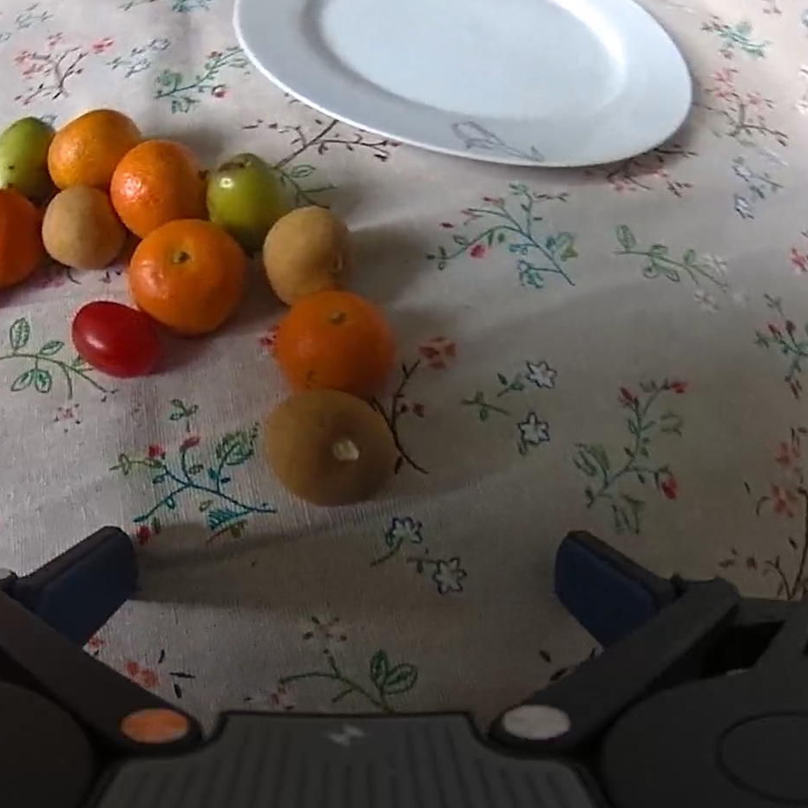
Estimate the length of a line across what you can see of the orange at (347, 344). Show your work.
True size: about 3.1 cm
Edge pixels: (274, 335), (394, 350)
Size in the image = sqrt((394 - 274)^2 + (350 - 335)^2) = 121 px
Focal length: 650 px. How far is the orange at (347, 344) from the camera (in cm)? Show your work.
Depth = focal length * true size / size in the image = 650 * 3.1 / 121 = 16.7 cm
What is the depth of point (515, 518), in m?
0.16
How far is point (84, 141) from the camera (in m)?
0.18
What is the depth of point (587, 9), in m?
0.27
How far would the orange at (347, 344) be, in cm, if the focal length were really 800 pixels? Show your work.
Depth = focal length * true size / size in the image = 800 * 3.1 / 121 = 20.5 cm
